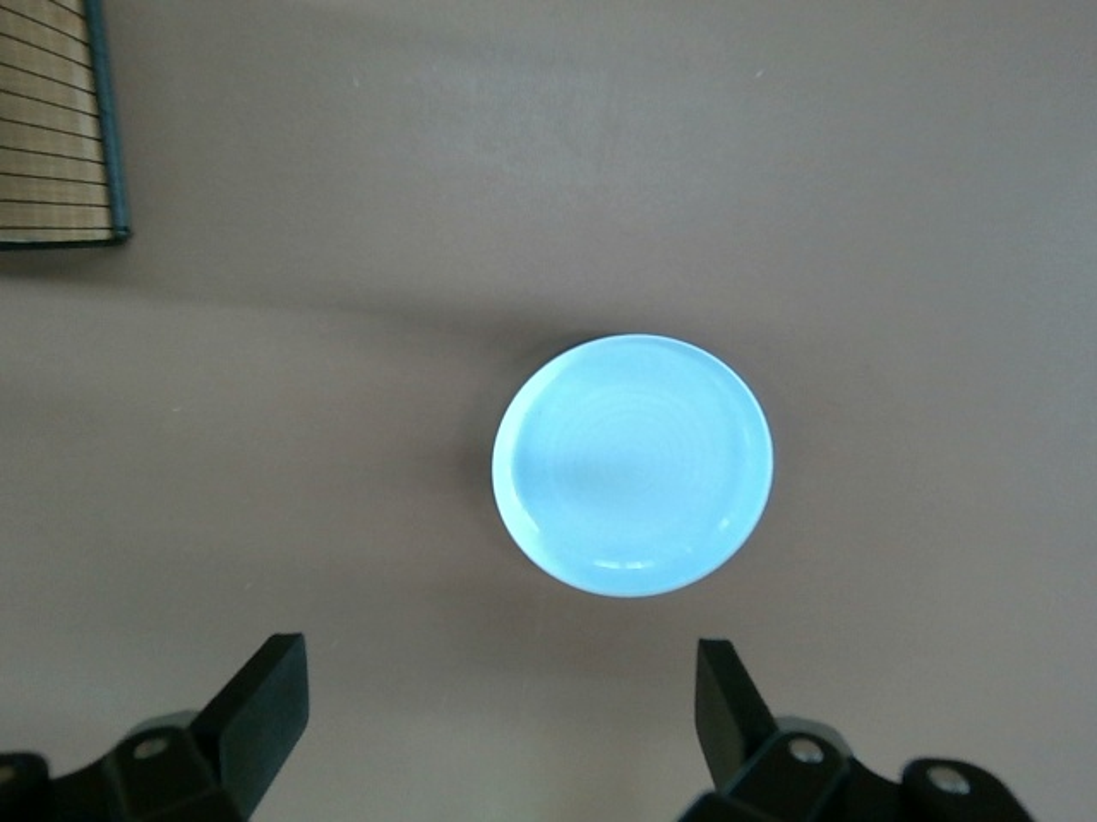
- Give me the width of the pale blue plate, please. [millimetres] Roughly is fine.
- Roughly 186 mm.
